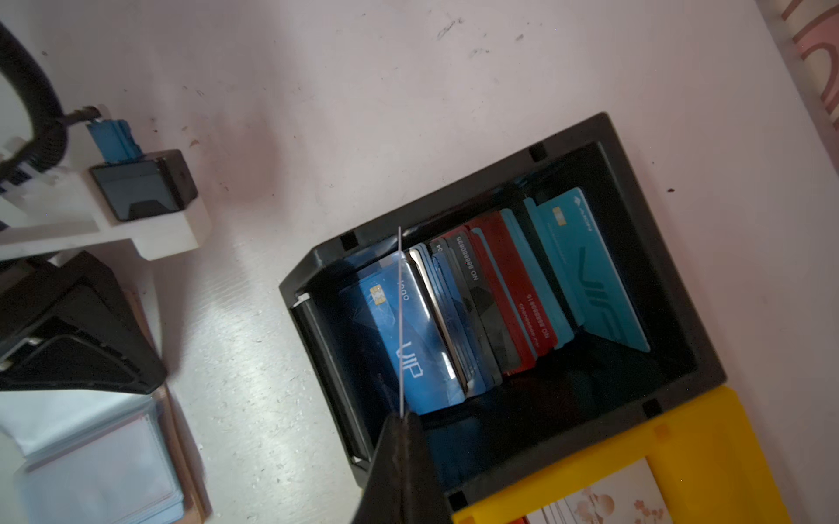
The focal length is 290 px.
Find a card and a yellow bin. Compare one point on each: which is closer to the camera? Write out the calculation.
Card: pixel (569, 235), depth ~ 17.0 cm
Yellow bin: pixel (726, 499), depth ~ 13.4 cm
Comparison: 13.4 < 17.0
Closer to the camera: yellow bin
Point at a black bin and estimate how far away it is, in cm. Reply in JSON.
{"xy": [598, 386], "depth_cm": 14.1}
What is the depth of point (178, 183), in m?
0.147
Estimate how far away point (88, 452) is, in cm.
19.1
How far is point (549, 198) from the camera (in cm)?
17.8
